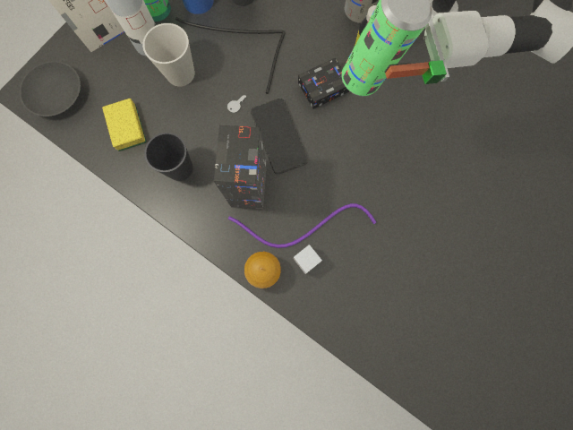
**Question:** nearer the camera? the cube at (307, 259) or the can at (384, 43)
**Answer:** The can

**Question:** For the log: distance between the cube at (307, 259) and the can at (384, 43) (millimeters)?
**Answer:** ~383 millimeters

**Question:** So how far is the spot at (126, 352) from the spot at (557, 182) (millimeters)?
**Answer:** ~1494 millimeters

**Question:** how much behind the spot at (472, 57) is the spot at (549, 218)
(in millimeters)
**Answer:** ~276 millimeters

